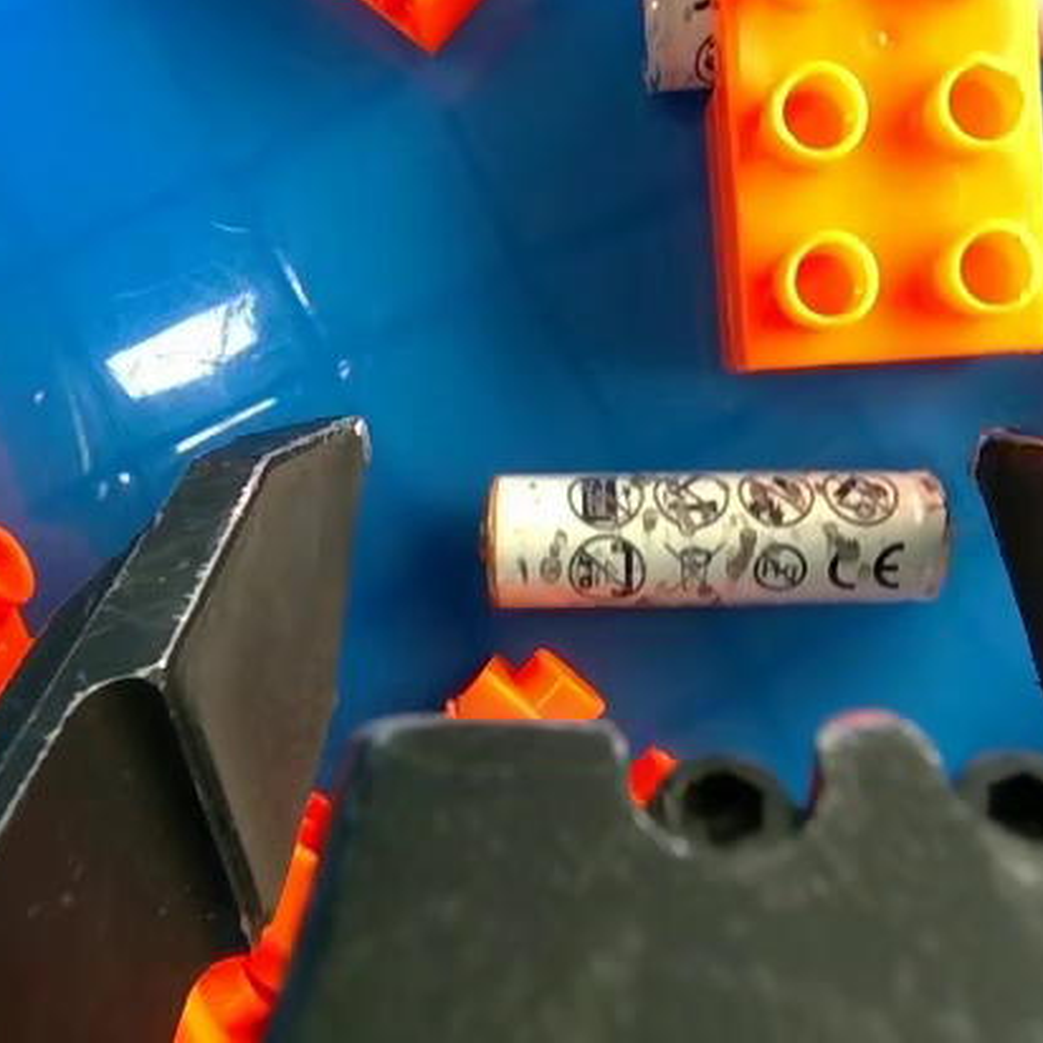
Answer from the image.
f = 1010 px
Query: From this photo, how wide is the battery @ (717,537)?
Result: 1.3 centimeters
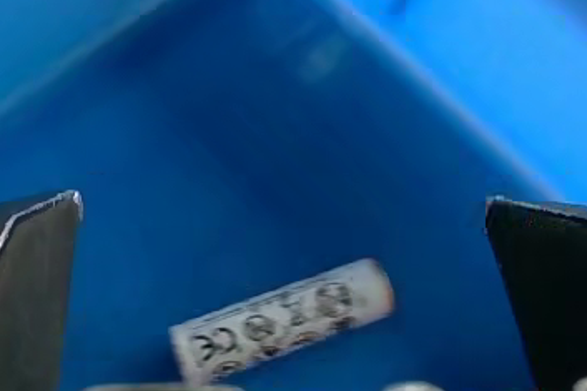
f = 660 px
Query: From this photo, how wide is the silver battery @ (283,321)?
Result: 1.6 centimeters
